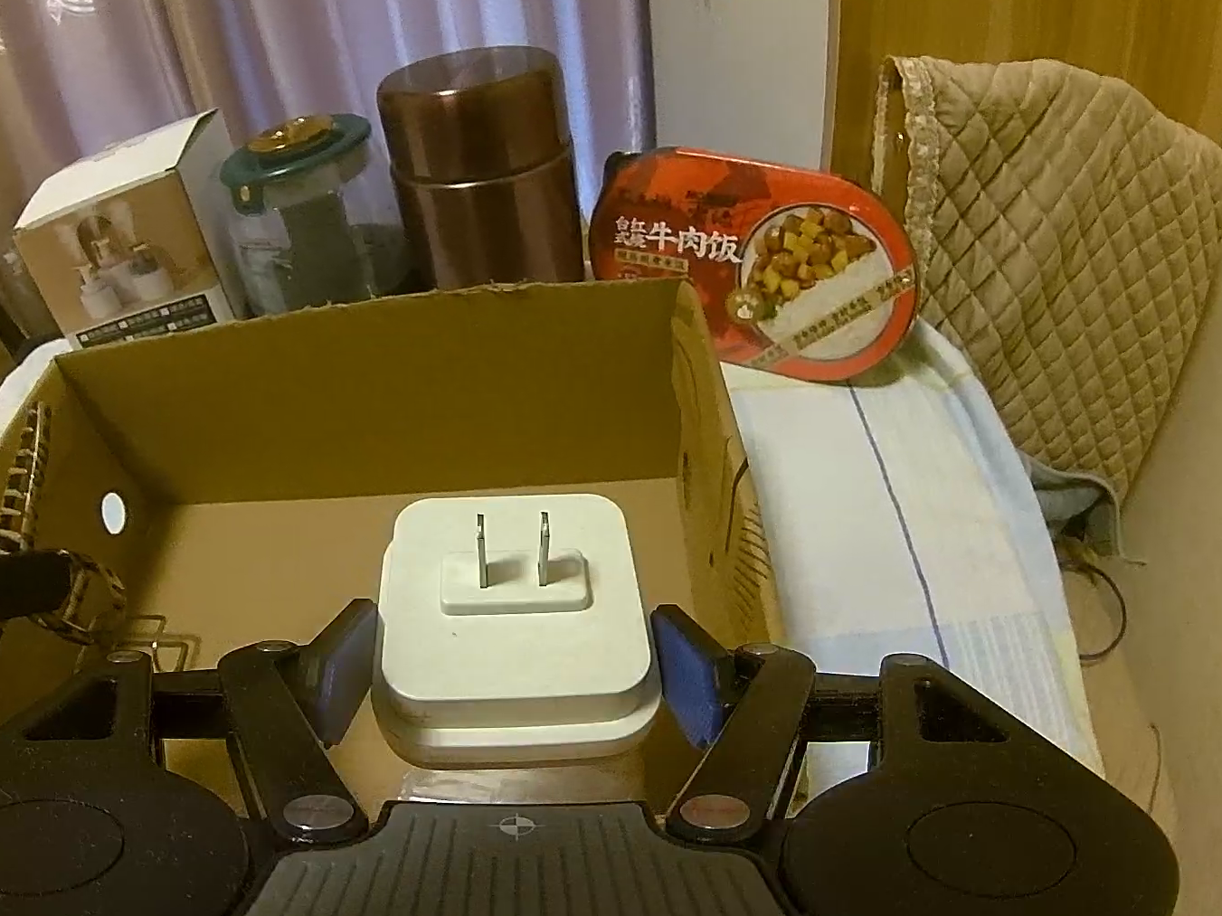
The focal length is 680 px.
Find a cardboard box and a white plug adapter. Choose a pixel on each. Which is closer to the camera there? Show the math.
Cardboard box: pixel (122, 243), depth ≈ 35.5 cm
White plug adapter: pixel (515, 647), depth ≈ 11.6 cm
Compare the depths: 11.6 < 35.5
Closer: white plug adapter
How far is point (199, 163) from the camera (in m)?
0.37
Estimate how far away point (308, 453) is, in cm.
34.8
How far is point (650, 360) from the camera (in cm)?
29.6
